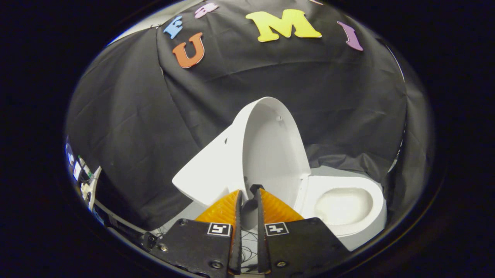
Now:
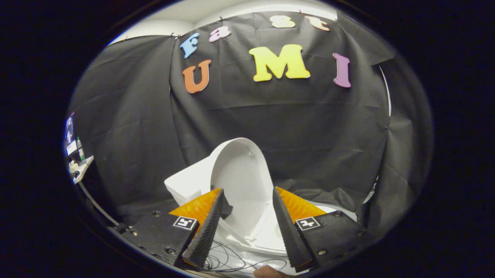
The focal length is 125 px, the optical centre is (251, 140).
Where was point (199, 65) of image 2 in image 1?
[190, 39]
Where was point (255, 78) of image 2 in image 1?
[260, 39]
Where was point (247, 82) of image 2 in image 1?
[251, 44]
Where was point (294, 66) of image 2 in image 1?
[302, 27]
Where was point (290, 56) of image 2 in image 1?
[294, 18]
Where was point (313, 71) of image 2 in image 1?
[323, 33]
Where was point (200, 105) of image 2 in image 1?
[199, 78]
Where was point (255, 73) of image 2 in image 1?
[258, 34]
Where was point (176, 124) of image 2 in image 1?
[178, 103]
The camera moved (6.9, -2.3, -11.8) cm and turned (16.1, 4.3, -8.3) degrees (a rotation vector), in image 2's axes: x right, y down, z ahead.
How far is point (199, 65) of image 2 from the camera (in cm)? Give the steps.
Match in image 1: (190, 39)
Lens distortion: too large to triangulate
Depth: about 88.7 cm
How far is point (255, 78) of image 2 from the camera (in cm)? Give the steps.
Match in image 1: (260, 39)
Lens distortion: too large to triangulate
Depth: about 80.8 cm
